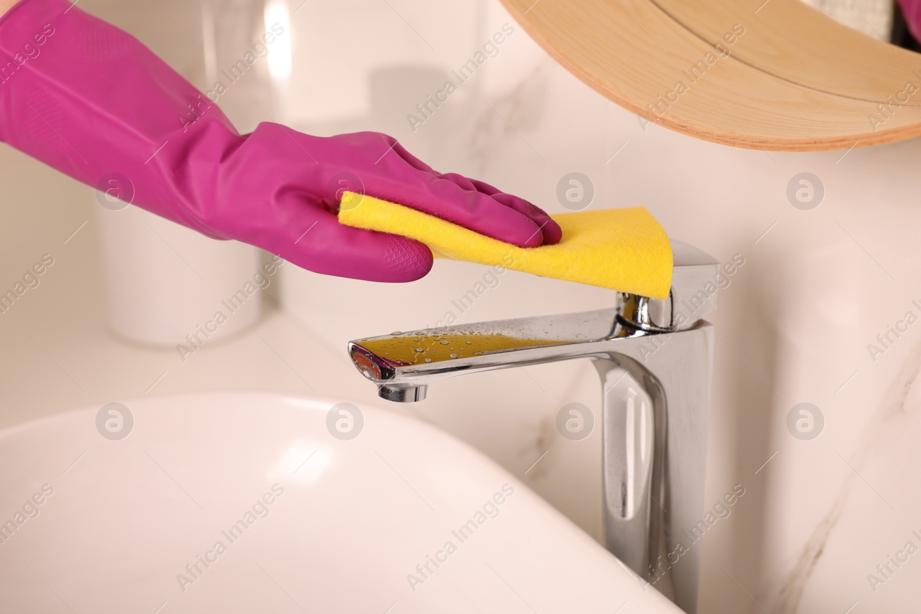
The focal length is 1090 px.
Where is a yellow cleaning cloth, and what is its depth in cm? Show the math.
Position in the image: (571, 258)
Edges: (339, 216), (670, 260)
Size in pixels = √((670 − 339)² + (260 − 216)²) = 334 px
Physical size ≈ 16.0 cm
Depth = focal length × physical size ÷ size in pixels = 1090 × 16.0 ÷ 334 = 52.2 cm
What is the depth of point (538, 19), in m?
0.567
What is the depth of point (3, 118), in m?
0.621
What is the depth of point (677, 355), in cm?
55.3
